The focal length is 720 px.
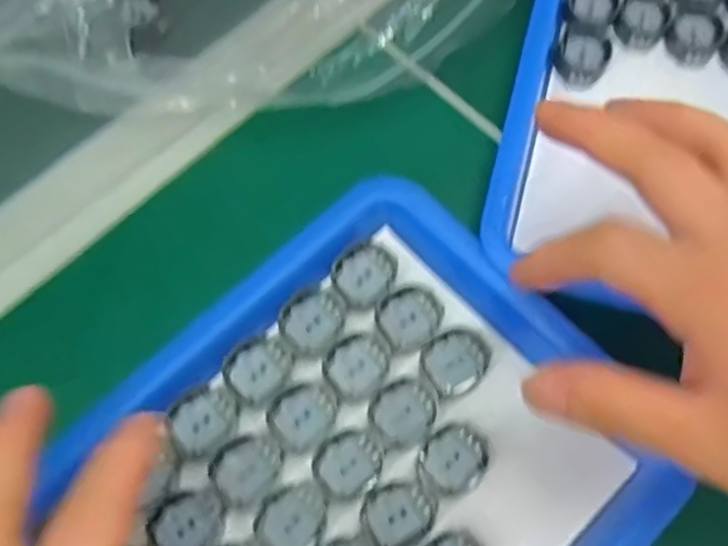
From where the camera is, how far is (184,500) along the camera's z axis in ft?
0.903

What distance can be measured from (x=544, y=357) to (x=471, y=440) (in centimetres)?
4.6

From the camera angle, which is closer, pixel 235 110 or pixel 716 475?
pixel 716 475

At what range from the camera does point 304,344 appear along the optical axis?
0.974 feet

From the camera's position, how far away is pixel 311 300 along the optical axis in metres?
0.302

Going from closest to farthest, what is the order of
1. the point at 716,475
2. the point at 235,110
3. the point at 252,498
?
the point at 716,475, the point at 252,498, the point at 235,110

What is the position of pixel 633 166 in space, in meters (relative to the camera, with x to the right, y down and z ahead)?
(0.086, -0.034, 0.232)

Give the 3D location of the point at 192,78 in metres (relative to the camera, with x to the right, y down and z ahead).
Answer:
(-0.079, -0.089, 0.333)

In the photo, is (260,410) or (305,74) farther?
(305,74)

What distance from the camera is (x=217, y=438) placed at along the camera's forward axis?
0.928 ft

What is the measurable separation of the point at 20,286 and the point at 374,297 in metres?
0.166

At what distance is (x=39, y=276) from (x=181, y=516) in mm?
139

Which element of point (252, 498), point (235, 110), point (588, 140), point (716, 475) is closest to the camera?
point (716, 475)

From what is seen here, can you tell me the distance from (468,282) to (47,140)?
0.688 ft

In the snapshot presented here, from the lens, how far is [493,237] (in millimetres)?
302

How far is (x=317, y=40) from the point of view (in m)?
0.357

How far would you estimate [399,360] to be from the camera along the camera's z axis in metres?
0.302

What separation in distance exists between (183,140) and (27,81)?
0.069m

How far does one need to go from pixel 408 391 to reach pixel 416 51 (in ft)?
0.560

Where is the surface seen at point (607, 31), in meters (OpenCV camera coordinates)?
(0.119, -0.118, 0.353)

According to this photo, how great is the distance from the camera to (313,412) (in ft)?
0.946

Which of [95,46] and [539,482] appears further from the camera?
[95,46]

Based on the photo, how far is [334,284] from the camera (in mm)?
304
